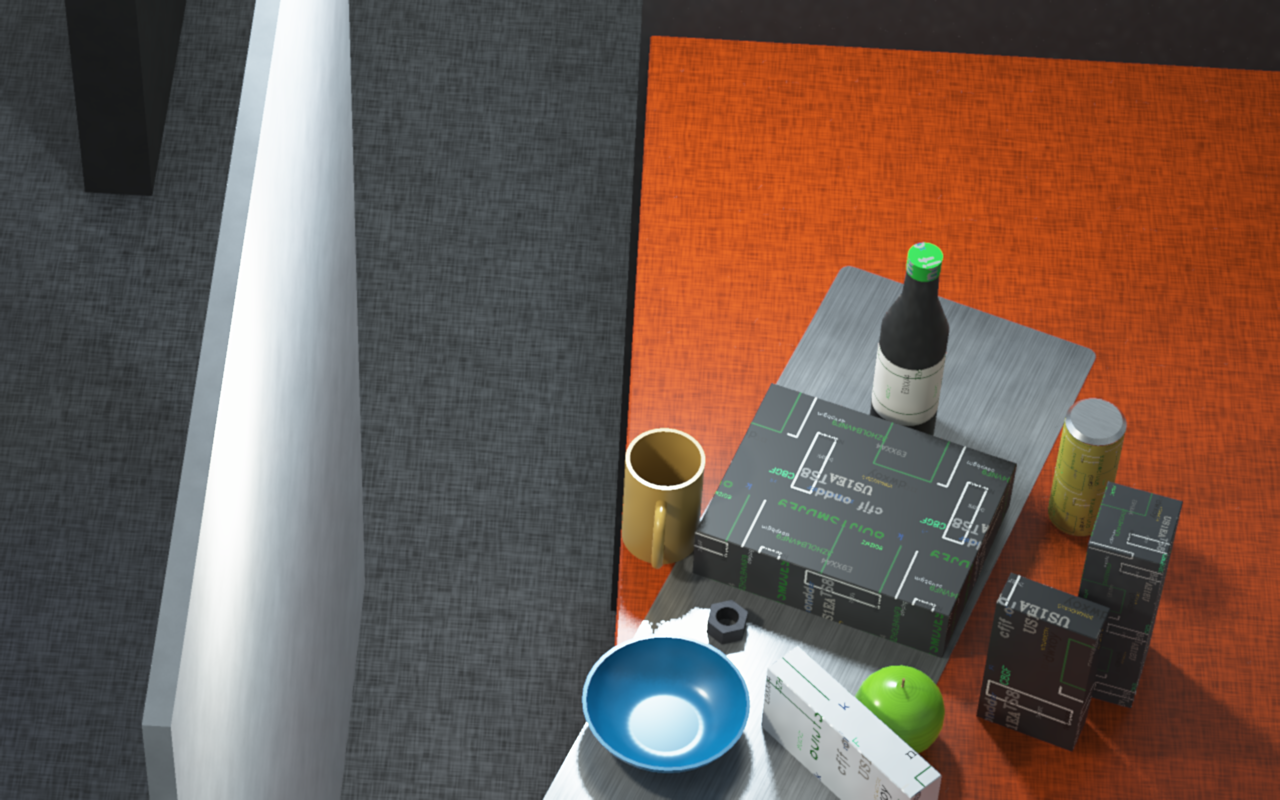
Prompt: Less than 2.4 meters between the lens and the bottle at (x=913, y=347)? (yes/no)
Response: no

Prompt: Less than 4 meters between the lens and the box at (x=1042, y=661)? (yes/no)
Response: yes

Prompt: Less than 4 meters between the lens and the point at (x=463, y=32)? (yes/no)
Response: no

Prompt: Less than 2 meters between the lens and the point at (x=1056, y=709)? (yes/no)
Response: no

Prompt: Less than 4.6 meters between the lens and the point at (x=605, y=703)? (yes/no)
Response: yes

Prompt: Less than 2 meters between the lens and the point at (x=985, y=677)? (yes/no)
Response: no

